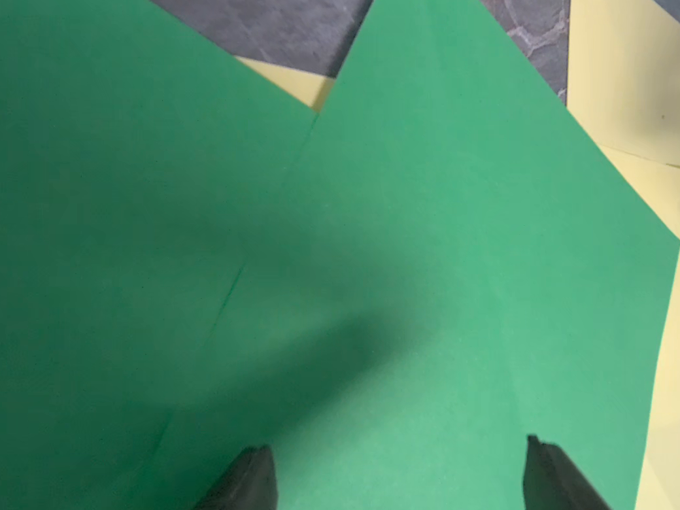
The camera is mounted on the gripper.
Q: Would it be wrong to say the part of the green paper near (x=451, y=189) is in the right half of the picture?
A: no
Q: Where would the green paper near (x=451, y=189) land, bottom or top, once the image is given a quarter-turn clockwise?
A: bottom
